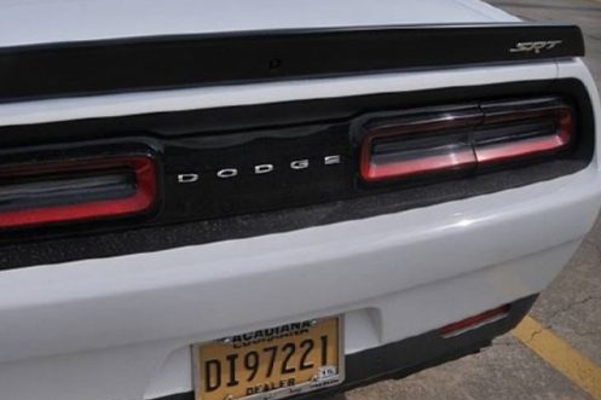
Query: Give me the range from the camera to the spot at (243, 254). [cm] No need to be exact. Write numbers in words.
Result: one hundred seventy-one centimetres
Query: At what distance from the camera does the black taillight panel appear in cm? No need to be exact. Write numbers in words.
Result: one hundred sixty-nine centimetres
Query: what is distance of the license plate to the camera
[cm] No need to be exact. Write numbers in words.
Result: one hundred eighty-five centimetres
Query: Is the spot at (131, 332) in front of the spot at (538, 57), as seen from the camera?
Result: yep
